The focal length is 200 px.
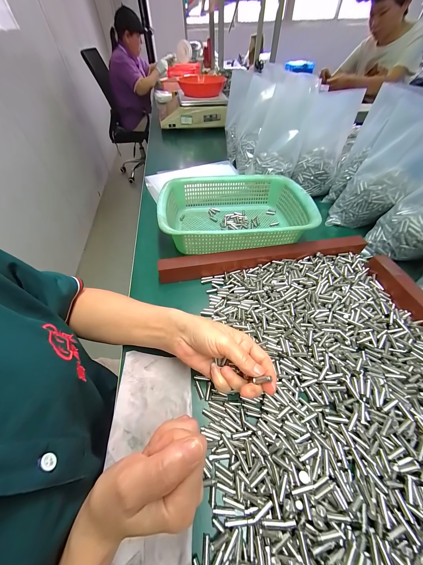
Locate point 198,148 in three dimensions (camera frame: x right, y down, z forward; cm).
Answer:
(-6.5, -65.1, 96.1)

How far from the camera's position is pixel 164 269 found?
1.106 feet

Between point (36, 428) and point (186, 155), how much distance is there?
1.124 m

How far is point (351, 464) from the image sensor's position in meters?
0.208

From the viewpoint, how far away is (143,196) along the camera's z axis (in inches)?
24.14

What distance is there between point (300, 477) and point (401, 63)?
1.697m

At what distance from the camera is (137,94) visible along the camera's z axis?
173.9 centimetres

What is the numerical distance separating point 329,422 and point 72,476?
0.254 m

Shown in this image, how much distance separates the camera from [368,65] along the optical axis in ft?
3.556

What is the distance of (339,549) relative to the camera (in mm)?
164

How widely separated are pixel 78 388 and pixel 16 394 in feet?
0.175

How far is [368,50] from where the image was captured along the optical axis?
102.8 centimetres

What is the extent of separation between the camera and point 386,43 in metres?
0.990

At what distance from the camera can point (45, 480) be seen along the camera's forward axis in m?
0.126

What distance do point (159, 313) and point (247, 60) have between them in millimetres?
2770

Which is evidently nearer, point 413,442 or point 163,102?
point 413,442

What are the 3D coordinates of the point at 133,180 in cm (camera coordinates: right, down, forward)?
(-87.0, -113.1, 220.7)

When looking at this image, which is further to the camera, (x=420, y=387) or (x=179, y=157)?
(x=179, y=157)

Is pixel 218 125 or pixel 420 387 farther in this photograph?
pixel 218 125

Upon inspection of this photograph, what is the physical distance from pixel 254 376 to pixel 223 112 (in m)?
1.078

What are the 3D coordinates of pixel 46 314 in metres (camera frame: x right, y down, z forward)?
(-0.173, 0.034, 0.208)

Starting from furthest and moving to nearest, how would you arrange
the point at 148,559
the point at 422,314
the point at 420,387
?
the point at 422,314
the point at 420,387
the point at 148,559

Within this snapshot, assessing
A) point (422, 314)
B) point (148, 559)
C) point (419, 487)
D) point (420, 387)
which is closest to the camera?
point (148, 559)
